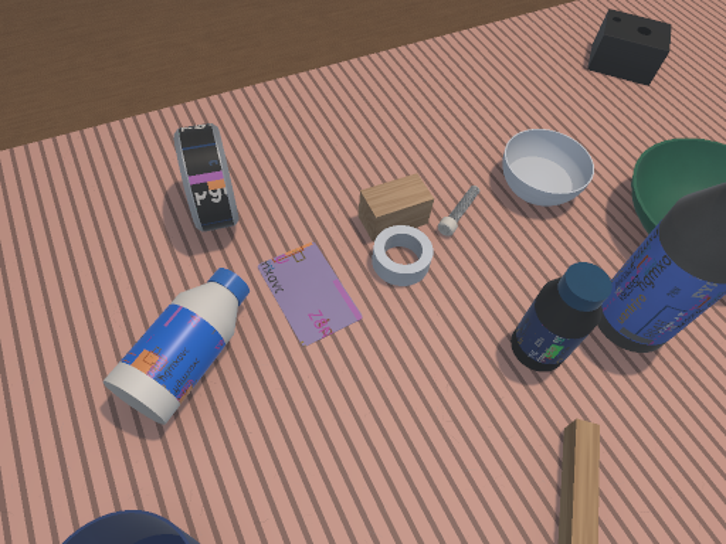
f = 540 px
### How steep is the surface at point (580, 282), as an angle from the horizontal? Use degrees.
roughly 0°

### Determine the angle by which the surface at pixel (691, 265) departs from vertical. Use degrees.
roughly 0°

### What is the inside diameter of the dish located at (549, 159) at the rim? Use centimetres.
roughly 8.0 cm

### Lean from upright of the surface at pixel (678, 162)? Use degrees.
roughly 36°

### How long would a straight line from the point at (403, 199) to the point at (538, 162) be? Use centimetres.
roughly 16.4 cm

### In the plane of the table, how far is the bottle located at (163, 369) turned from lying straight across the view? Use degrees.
roughly 62°

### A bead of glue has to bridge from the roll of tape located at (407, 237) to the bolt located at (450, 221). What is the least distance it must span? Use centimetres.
roughly 2.3 cm

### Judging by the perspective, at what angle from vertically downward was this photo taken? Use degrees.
roughly 33°

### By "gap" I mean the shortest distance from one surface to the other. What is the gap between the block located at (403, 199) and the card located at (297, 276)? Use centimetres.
roughly 4.5 cm

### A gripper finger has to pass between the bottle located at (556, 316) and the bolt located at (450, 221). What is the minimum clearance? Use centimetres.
roughly 9.8 cm

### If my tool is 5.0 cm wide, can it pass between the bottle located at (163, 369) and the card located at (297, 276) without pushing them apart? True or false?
false

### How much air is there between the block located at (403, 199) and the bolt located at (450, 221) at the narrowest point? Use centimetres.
roughly 1.0 cm

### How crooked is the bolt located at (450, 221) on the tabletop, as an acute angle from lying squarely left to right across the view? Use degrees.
roughly 56°

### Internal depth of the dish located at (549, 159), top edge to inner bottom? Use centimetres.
roughly 2.7 cm

